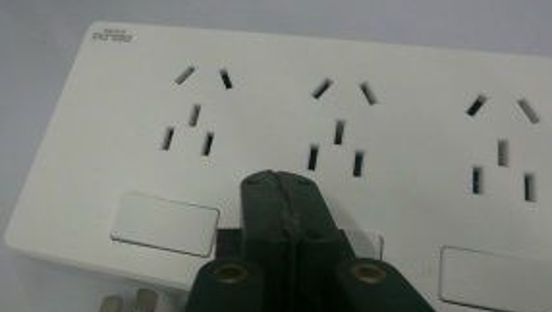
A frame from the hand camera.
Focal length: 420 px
Input: distance the point at x=157, y=168 and the power strip located at x=410, y=126
In metres, please.
Output: 0.074 meters
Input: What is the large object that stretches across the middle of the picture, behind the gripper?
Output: It is a white power strip.
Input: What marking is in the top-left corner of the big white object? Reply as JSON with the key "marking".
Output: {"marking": "small grey printed lettering, upside down"}
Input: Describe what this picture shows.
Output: A dark gripper is held over a white power strip with rows of sockets, lying on a pale grey surface.
Input: Of the two, the point at x=240, y=278 and the point at x=327, y=155, which is closest to the camera?
Output: The point at x=240, y=278
Input: Checking: how far is the power strip located at x=410, y=126 from my camera right now? In metres, please.
Output: 0.123 meters
